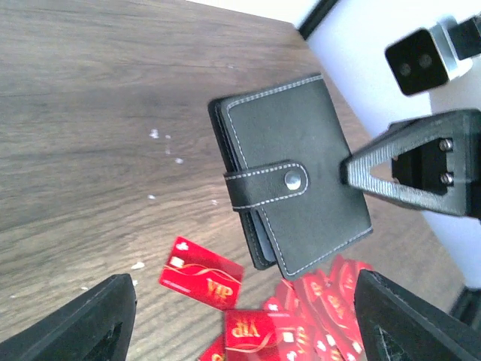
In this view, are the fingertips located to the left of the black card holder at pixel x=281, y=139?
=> yes
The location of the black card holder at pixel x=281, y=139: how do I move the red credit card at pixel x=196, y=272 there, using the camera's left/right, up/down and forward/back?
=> right 7.0 cm, then up 11.7 cm, then back 13.7 cm
